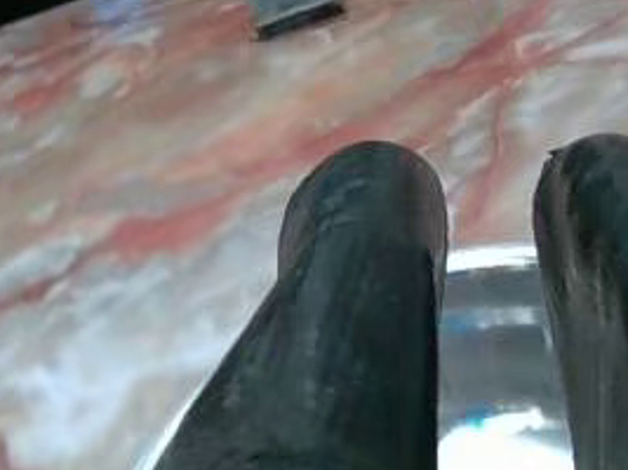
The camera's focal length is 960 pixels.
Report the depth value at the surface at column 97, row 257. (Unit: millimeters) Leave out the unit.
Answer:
445
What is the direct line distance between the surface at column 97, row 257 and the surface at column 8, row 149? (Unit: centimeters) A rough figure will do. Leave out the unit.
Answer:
20
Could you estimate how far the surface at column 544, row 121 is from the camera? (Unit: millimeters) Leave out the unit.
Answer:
413
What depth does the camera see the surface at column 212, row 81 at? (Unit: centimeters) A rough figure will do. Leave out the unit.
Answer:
61
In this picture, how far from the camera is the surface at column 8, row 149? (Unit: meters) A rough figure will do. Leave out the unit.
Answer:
0.62
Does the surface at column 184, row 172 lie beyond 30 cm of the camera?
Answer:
Yes.
